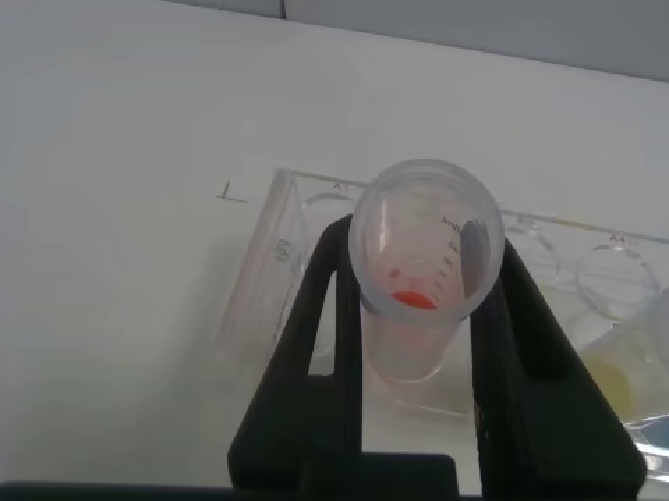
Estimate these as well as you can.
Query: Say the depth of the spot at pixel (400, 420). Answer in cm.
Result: 20.8
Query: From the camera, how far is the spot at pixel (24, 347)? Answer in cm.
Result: 23.8
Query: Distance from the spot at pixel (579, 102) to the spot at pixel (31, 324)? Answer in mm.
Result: 352
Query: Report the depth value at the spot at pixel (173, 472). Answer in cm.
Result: 20.6
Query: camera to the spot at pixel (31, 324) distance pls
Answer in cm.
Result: 24.3
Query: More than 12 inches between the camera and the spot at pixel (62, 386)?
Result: Nope
